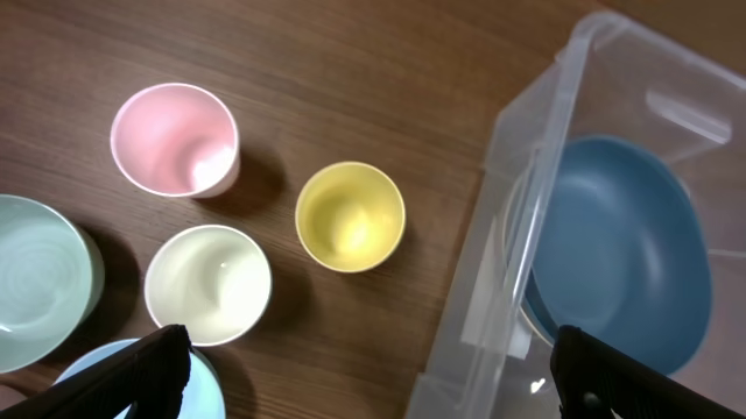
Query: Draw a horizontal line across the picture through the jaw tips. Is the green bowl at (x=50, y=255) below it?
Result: No.
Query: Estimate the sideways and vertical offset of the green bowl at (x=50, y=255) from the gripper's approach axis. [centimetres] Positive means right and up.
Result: (-25.6, -9.1)
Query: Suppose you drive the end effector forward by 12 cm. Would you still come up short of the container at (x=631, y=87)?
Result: Yes.
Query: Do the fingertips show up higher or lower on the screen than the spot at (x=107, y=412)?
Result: Higher.
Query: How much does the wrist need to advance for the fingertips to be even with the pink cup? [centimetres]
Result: 22.6
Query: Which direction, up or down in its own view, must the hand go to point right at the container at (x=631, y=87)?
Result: up
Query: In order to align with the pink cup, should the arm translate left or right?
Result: left
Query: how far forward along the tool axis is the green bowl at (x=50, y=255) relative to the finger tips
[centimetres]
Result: 18.0
